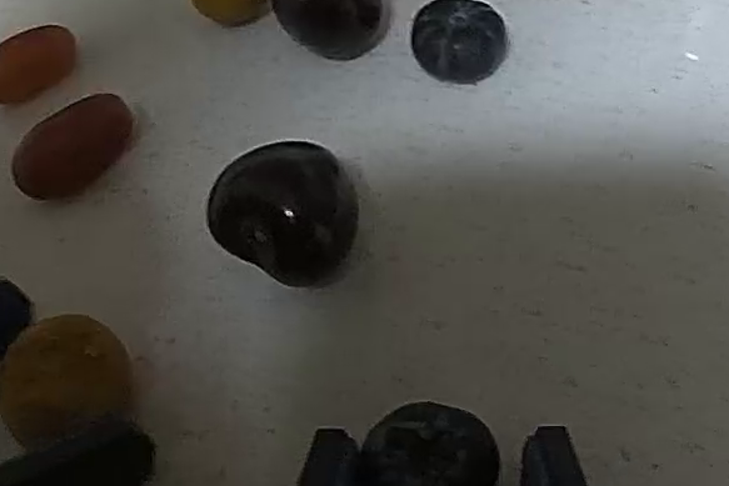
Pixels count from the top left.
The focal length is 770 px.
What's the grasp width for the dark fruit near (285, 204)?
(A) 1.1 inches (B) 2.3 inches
A
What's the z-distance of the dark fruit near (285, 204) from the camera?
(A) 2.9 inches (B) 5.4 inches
B
